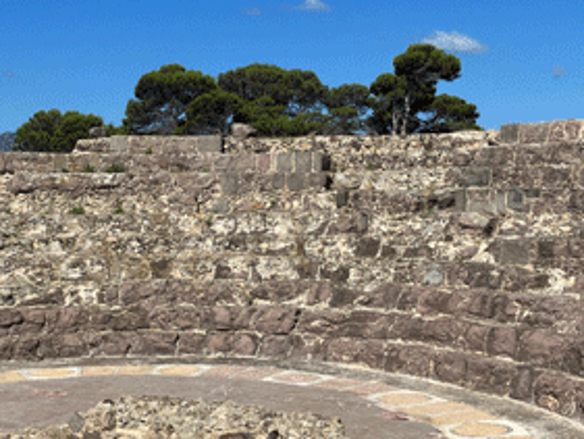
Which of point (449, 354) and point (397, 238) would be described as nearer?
point (449, 354)

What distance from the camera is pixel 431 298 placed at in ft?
41.4

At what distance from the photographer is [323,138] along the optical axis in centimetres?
1785

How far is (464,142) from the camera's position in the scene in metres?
16.7

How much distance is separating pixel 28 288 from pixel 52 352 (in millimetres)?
1330

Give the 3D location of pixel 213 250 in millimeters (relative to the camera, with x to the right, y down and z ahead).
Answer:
(-1347, 533, 14901)

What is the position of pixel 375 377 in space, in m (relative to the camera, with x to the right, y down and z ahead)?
(1.12, 2.13, 11.81)

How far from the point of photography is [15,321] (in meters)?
13.7

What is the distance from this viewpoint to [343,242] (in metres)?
14.3

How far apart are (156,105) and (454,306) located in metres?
34.8

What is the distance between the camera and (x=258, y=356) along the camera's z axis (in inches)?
519

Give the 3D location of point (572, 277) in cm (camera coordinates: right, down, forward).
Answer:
(375, 78, 1180)

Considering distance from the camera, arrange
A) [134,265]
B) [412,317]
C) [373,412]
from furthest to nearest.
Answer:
[134,265], [412,317], [373,412]

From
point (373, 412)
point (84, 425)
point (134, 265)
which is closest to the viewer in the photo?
point (84, 425)

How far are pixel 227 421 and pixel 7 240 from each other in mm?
9236

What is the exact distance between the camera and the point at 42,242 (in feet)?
48.6

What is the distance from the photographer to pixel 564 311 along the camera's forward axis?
441 inches

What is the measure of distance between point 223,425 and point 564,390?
4.93m

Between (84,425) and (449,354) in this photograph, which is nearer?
(84,425)

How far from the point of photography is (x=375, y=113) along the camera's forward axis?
1675 inches

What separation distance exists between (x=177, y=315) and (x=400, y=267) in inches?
141

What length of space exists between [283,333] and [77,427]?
636 cm

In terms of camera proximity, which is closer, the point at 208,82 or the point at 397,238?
the point at 397,238
